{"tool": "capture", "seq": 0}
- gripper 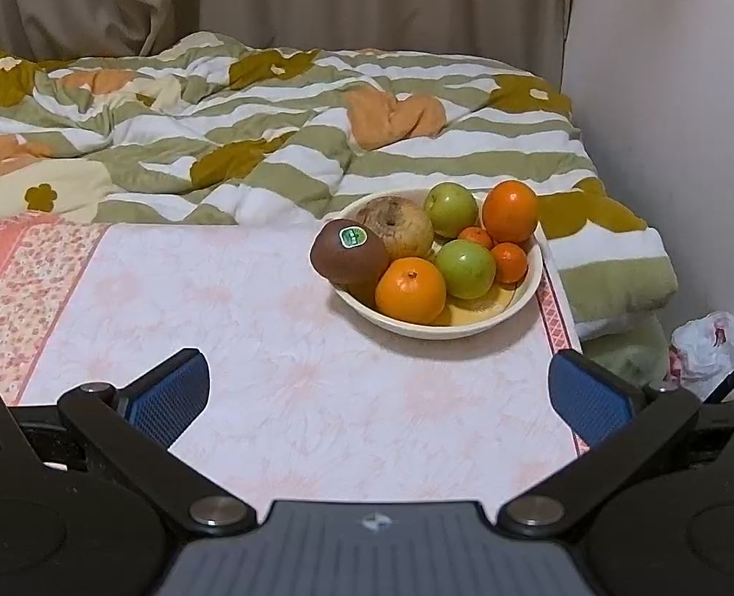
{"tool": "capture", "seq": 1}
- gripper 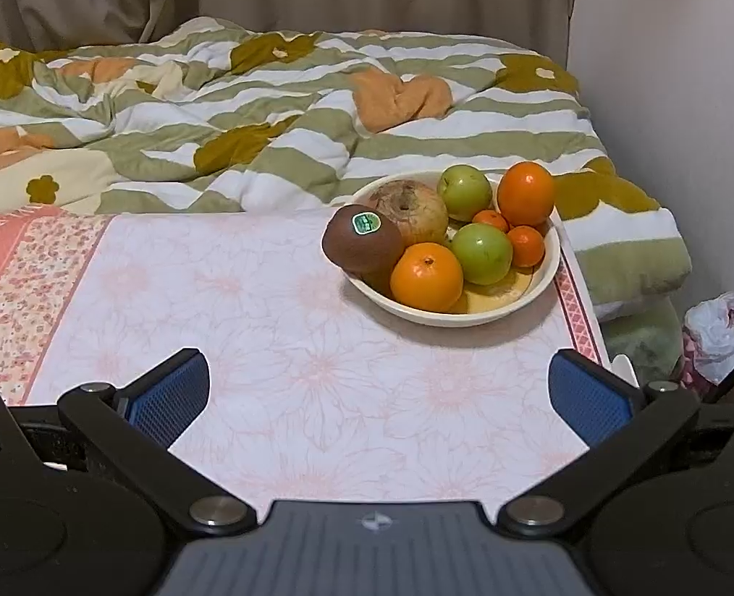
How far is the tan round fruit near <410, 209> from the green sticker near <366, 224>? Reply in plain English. A straight line from the tan round fruit near <410, 209> to the green sticker near <366, 224> would be 5.7 centimeters long.
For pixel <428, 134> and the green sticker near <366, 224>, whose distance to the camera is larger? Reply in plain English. Looking at pixel <428, 134> and the green sticker near <366, 224>, the one further back is pixel <428, 134>.
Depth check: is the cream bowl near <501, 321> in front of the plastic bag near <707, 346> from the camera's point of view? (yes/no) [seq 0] Yes
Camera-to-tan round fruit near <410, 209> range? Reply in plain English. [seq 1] The z-distance from the camera to the tan round fruit near <410, 209> is 45.3 centimeters.
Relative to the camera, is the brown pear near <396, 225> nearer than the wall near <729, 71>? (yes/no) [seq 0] Yes
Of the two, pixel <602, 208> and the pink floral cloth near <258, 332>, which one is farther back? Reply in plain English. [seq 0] Comparing pixel <602, 208> with the pink floral cloth near <258, 332>, the object at greater depth is pixel <602, 208>.
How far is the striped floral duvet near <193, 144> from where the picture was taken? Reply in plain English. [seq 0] The camera sees the striped floral duvet near <193, 144> at a depth of 100.9 centimeters.
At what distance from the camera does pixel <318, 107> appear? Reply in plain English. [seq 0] Relative to the camera, pixel <318, 107> sits at a depth of 112.9 centimeters.
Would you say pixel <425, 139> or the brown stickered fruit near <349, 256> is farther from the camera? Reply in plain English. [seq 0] For pixel <425, 139> versus the brown stickered fruit near <349, 256>, the deeper object is pixel <425, 139>.
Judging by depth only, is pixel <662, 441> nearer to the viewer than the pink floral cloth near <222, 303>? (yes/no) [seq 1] Yes
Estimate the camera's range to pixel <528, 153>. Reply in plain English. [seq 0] Pixel <528, 153> has a depth from the camera of 98.7 centimeters.
